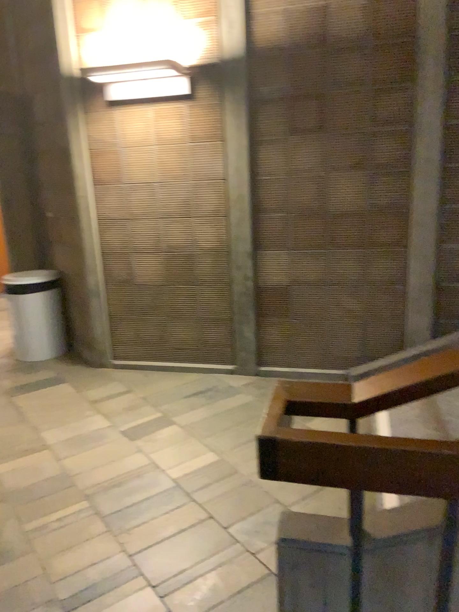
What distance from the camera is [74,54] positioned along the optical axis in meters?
3.54

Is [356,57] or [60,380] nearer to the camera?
[356,57]

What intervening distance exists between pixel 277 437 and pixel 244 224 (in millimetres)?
2575

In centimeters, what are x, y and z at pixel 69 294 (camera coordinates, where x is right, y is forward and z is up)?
(-136, 436, 4)

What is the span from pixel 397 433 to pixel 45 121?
142 inches

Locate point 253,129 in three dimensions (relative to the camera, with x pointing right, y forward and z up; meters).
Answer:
(0.17, 3.42, 1.14)

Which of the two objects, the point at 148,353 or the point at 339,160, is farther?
the point at 148,353

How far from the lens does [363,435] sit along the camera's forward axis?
1.13 meters

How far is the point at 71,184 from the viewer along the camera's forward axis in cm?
382

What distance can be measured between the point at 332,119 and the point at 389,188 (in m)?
0.58

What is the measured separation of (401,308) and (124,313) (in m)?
2.08

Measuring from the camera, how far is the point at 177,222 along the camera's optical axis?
12.2ft

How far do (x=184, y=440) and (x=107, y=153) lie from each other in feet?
6.94

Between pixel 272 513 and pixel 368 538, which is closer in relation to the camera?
pixel 368 538

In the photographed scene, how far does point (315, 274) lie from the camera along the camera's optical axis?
3549mm

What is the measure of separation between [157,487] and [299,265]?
178 centimetres

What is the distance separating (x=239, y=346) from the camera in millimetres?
3840

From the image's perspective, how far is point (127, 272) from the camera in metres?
3.92

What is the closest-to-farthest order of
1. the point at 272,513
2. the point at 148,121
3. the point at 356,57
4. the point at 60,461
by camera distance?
the point at 272,513 → the point at 60,461 → the point at 356,57 → the point at 148,121

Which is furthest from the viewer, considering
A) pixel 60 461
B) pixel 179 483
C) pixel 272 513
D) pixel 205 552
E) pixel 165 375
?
pixel 165 375

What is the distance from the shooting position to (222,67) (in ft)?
11.0

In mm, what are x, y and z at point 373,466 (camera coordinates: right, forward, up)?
(310, 1091, -358)

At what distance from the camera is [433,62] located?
9.90 feet
